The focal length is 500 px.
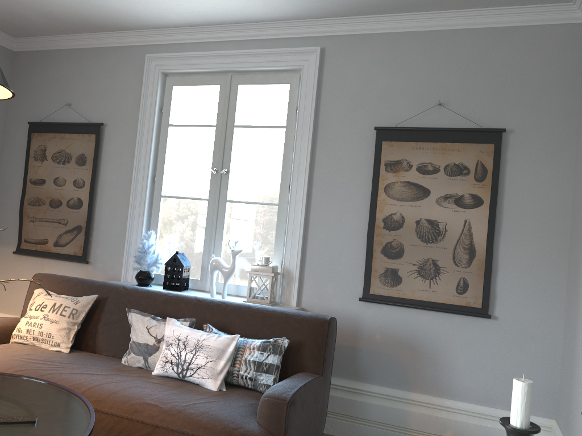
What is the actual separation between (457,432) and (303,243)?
1.49 m

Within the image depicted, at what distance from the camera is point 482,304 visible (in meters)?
2.99

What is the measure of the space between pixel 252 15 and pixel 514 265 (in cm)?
236

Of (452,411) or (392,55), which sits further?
(392,55)

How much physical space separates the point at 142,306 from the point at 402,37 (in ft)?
7.86

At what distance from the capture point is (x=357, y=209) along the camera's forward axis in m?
3.32

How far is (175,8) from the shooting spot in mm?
3490

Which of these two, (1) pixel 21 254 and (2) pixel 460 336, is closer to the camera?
(2) pixel 460 336

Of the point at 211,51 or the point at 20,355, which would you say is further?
the point at 211,51

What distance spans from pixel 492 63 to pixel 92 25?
9.72 ft

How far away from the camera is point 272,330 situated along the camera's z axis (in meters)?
2.81

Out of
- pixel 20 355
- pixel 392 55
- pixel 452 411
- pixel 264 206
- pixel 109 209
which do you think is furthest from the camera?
pixel 109 209

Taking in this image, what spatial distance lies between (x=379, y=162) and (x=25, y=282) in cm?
313

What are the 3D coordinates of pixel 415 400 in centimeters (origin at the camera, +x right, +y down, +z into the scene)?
(76, 114, 309)

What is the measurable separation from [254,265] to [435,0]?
78.7 inches

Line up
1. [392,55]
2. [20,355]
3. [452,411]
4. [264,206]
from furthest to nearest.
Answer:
1. [264,206]
2. [392,55]
3. [452,411]
4. [20,355]

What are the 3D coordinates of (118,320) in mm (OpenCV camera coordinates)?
(-1074, 659, 3137)

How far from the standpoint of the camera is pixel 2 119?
442cm

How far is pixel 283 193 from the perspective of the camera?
3557mm

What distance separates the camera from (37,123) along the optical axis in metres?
4.27

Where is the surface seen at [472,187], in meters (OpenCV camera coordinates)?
(1.10, -0.16, 3.05)

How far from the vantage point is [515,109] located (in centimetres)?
304

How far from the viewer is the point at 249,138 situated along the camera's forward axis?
12.1ft
